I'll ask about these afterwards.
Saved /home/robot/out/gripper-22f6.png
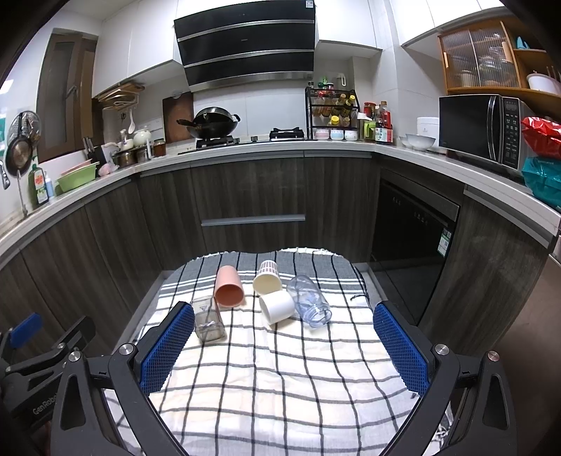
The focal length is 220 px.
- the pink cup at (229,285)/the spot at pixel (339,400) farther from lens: The pink cup at (229,285)
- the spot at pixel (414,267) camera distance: 75 cm
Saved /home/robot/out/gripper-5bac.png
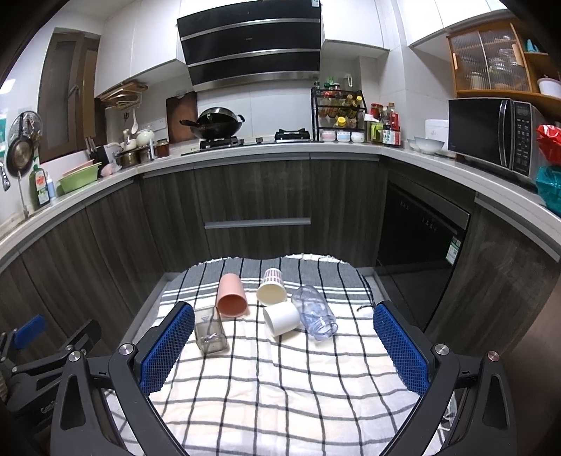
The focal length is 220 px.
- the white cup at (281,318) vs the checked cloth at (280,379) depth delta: 8 cm
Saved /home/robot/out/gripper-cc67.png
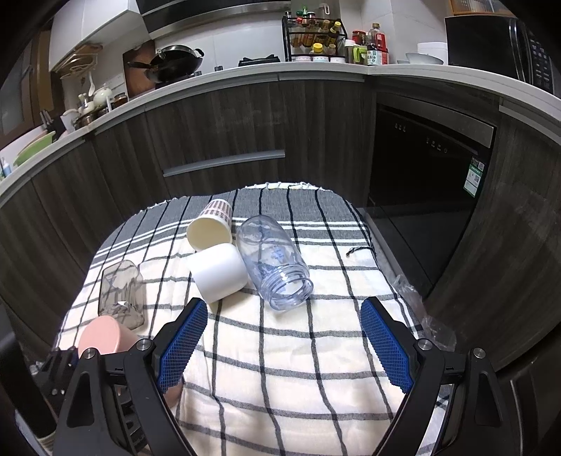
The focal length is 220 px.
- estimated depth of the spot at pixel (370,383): 18 cm
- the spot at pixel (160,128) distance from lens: 75 cm
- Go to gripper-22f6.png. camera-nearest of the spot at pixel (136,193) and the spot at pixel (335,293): The spot at pixel (335,293)
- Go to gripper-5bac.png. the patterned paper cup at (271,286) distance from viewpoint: 51 cm
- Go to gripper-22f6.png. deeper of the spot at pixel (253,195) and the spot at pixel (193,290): The spot at pixel (253,195)
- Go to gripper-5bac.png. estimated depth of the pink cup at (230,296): 50 cm
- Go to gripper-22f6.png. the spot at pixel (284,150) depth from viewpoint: 100 cm
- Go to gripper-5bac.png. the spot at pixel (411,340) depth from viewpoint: 7 cm
